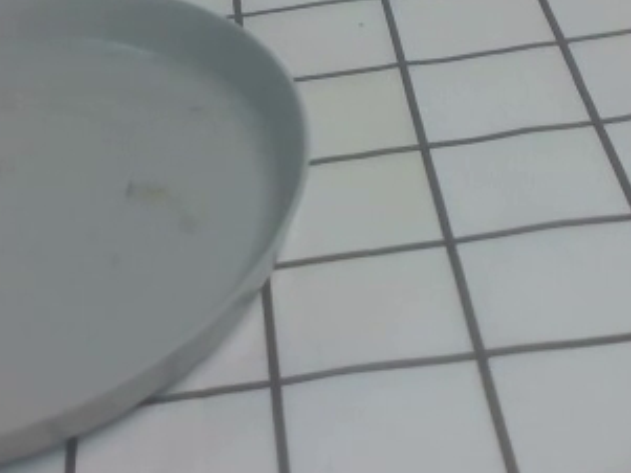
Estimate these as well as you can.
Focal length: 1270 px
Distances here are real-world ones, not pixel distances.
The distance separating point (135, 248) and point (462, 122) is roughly 0.10 m.
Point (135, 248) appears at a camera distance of 0.34 m.
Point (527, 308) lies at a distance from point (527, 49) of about 0.11 m.
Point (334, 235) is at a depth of 0.34 m.
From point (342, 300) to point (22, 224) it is 0.10 m.
